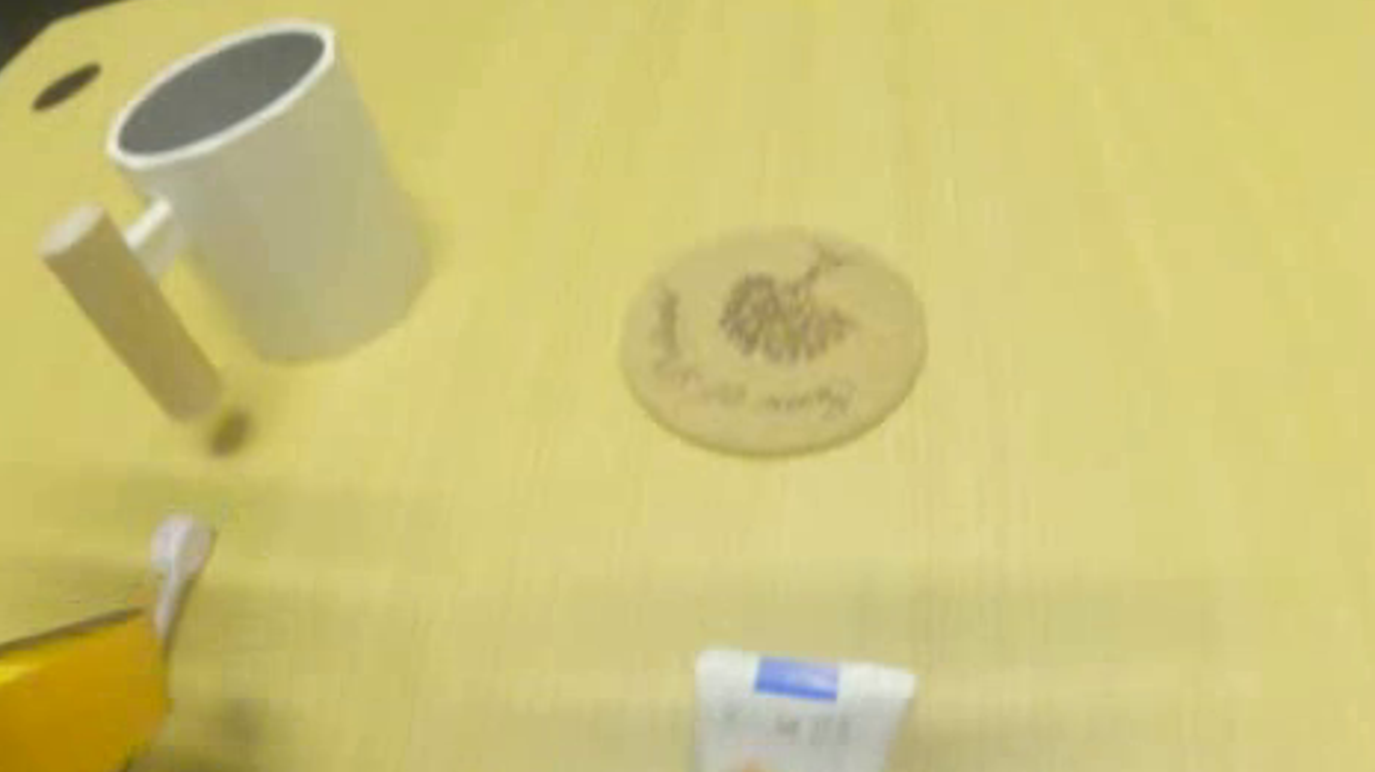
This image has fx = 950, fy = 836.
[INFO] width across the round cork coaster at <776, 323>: 9.5 cm
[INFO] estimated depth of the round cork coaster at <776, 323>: 29.8 cm
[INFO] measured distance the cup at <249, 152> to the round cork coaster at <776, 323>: 17.1 cm
